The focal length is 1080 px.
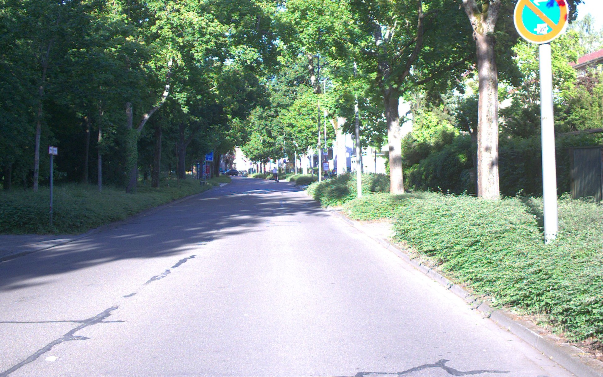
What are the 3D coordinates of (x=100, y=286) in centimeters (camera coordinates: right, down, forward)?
(-265, 134, 1435)

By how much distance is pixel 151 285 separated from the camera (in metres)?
14.2

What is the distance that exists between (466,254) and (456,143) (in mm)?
34321

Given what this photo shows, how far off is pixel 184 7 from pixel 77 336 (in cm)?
4327

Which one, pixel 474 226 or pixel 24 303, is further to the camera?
pixel 474 226

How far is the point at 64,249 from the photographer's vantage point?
21.8m

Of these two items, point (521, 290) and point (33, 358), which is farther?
point (521, 290)

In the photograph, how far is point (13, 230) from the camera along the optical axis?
1084 inches

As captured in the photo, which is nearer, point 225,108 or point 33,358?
point 33,358

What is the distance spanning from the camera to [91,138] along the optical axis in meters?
73.1

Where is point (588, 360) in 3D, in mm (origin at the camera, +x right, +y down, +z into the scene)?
(2148, 1298, 7996)

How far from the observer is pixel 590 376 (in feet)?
25.5

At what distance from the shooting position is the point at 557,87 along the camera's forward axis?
45386mm

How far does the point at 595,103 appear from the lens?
136ft

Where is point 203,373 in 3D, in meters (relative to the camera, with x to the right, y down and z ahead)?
(-0.73, 1.42, 8.14)

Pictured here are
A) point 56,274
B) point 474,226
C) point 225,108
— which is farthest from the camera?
point 225,108

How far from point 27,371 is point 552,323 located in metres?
4.54

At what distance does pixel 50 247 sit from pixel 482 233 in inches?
463

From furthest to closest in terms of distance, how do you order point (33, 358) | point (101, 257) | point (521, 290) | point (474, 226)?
point (101, 257) → point (474, 226) → point (521, 290) → point (33, 358)

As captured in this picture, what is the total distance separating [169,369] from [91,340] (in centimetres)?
179

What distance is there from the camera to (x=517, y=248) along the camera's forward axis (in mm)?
12245

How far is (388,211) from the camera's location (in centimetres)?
2936

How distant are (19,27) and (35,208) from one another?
9.06 meters
